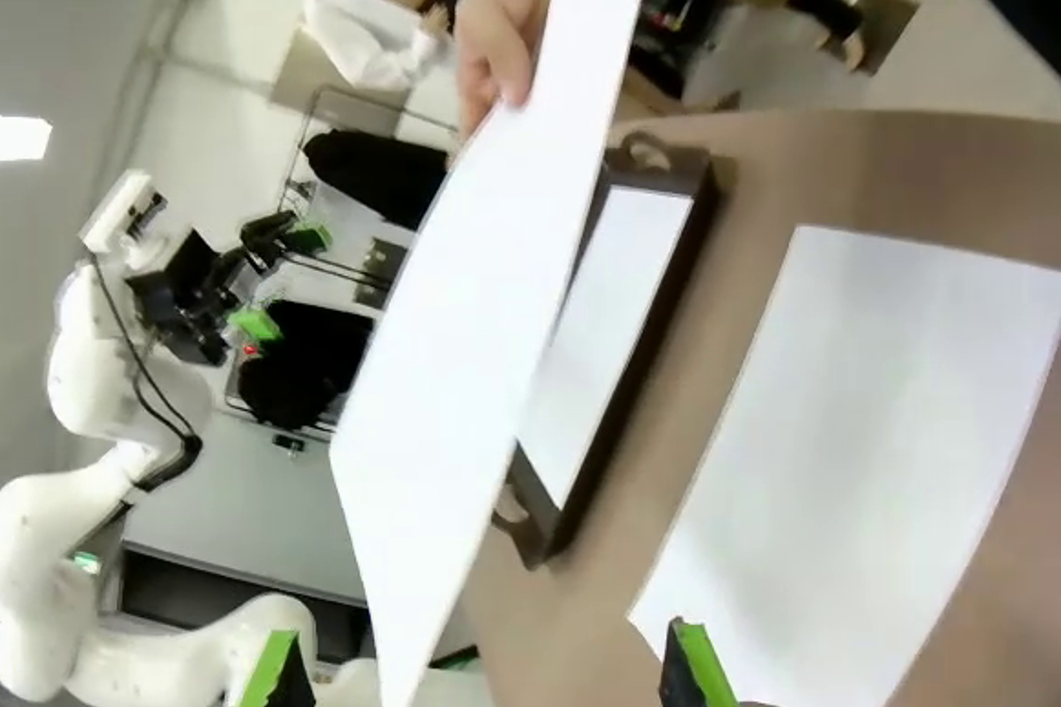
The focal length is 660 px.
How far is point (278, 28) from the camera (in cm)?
357.5
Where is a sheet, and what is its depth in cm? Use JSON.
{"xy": [641, 223], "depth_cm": 58.8}
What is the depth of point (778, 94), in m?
1.779
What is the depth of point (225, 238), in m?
3.961
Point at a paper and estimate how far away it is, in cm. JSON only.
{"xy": [851, 475], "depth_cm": 30.0}
